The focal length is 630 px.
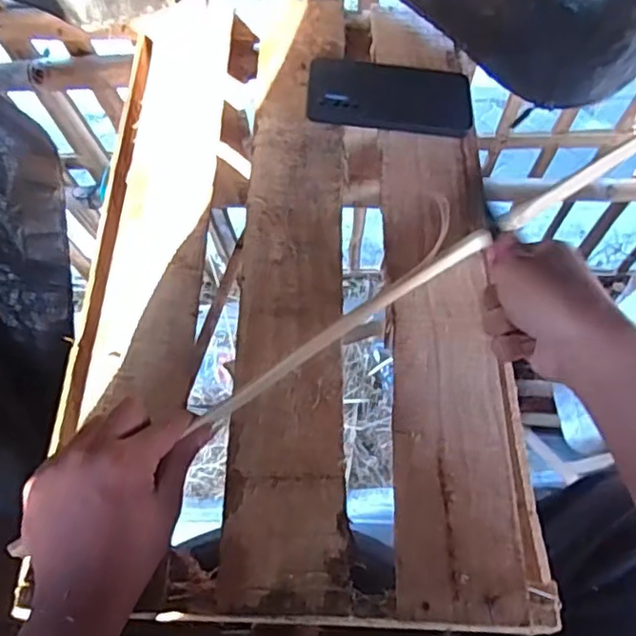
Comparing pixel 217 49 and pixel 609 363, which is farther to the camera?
pixel 217 49

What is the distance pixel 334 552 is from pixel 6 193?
0.534 m

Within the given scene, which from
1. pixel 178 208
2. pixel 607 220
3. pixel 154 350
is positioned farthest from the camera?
pixel 607 220

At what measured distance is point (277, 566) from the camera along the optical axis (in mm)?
410

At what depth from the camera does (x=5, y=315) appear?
0.793 meters

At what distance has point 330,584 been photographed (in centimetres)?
40.6

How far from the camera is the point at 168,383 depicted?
472mm

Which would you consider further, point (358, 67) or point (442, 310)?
point (358, 67)

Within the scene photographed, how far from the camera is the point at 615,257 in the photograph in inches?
54.46

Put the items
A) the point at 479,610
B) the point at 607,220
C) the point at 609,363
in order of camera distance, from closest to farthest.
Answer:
1. the point at 609,363
2. the point at 479,610
3. the point at 607,220

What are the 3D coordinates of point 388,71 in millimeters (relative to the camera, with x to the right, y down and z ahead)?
(71, -246, 625)

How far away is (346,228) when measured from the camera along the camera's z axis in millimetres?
1007

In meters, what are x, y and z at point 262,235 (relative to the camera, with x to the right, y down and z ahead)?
(-0.049, -0.072, 0.549)

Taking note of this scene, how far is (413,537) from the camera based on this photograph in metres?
0.421

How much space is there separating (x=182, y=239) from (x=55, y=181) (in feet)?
0.825

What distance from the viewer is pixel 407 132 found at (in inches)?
23.66

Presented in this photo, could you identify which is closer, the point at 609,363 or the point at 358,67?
the point at 609,363

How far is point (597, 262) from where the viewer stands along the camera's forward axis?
1388 mm

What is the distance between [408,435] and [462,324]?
107 millimetres

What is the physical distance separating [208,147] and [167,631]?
49.5 cm

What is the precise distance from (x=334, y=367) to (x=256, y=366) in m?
0.060

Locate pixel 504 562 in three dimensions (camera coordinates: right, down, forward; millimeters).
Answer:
(122, 161, 412)

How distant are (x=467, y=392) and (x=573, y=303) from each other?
0.131 metres
